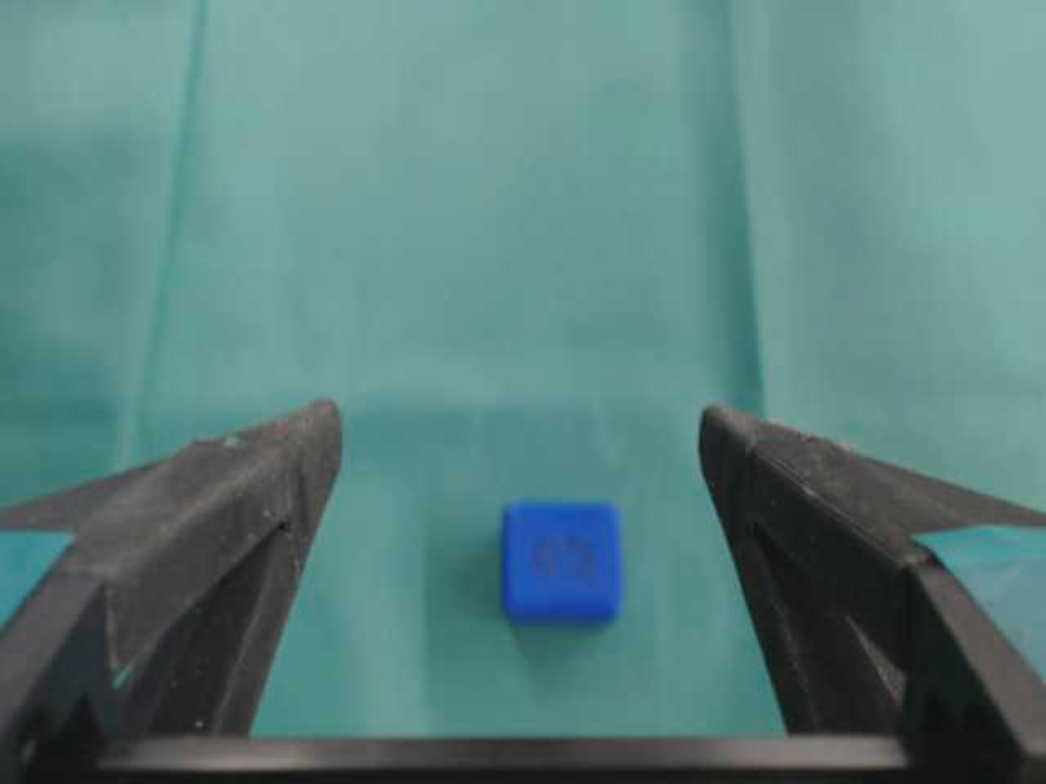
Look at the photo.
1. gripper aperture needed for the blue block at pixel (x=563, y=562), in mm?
39 millimeters
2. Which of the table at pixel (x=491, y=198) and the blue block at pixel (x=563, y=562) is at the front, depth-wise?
the blue block
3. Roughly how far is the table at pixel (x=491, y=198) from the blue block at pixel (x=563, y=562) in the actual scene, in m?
0.164 meters
